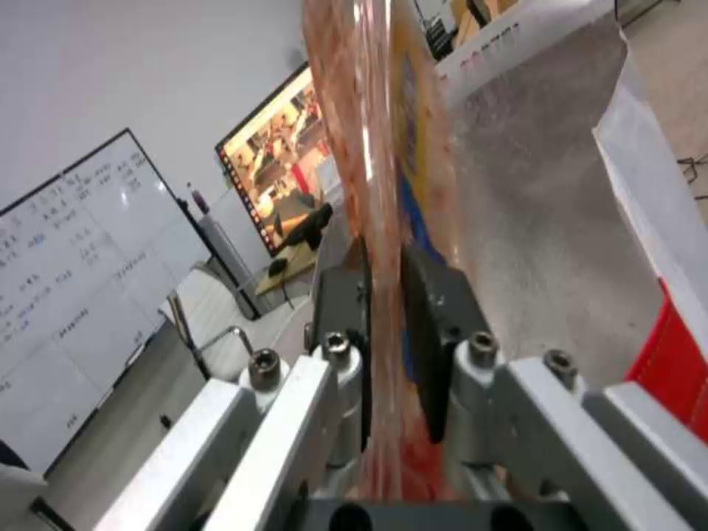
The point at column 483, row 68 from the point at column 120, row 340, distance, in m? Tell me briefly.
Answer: Close to 2.67m.
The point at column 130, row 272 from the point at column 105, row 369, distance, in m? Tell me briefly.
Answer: Close to 0.55m.
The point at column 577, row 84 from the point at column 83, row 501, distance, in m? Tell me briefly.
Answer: Close to 2.88m.
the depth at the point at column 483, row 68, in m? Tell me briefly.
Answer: It's 0.30m away.
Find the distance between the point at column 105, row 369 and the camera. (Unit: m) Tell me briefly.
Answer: Looks like 2.23m.
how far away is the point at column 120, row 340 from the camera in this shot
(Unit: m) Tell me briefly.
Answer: That's 2.35m.
